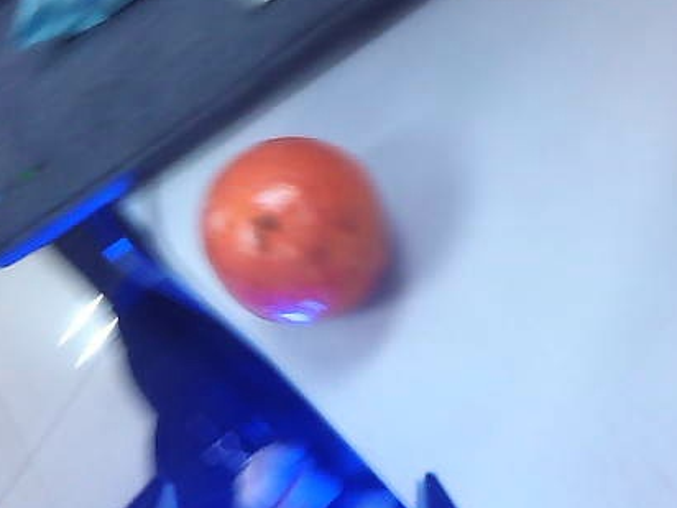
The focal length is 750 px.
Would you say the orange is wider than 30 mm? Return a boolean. true
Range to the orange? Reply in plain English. Looks like 282 mm.
